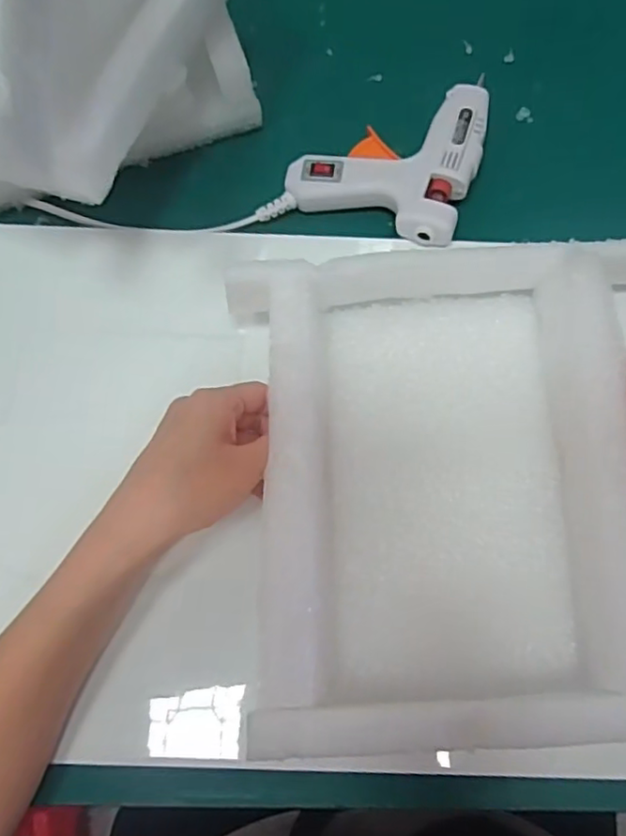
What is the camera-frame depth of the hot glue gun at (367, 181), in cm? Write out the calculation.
Opposite edges: (286, 169), (479, 169)
Physical span parallel to the image plane ~ 12.5 cm
Apparent span = 479 - 286 = 193 px
Focal length ~ 610 px
Depth = focal length * physical span / apparent span = 610 * 12.5 / 193 = 39.5 cm
